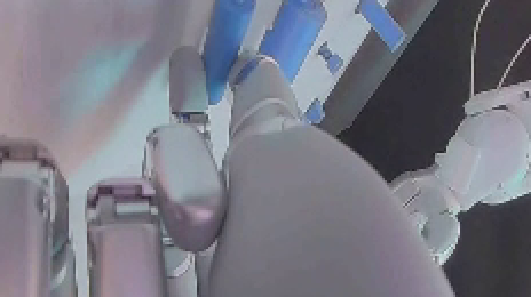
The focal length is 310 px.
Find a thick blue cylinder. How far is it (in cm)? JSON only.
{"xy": [300, 19], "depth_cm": 13.7}
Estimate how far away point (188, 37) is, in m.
0.133
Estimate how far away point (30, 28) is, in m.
0.078
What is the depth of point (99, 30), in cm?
9.8
